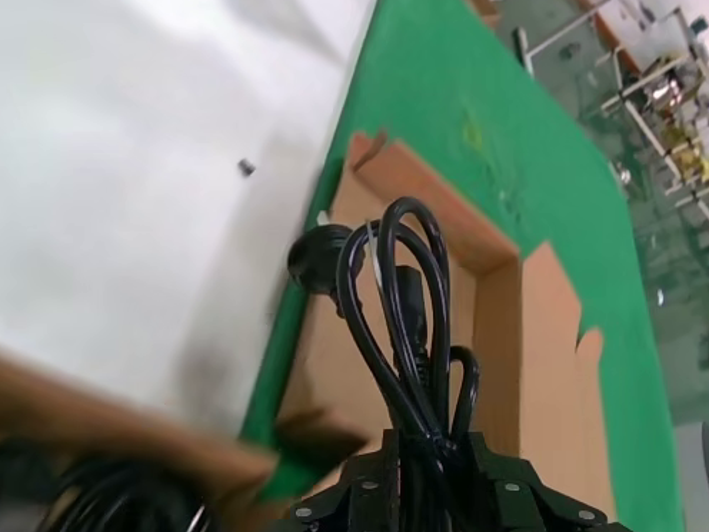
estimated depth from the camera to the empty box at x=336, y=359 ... 34 cm
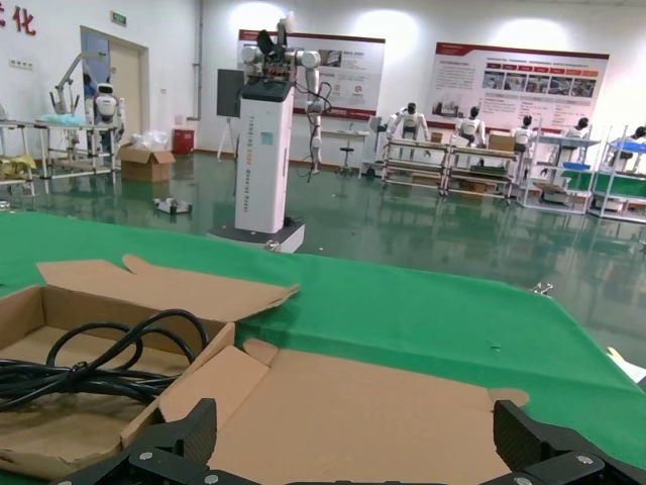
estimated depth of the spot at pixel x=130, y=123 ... 609 cm
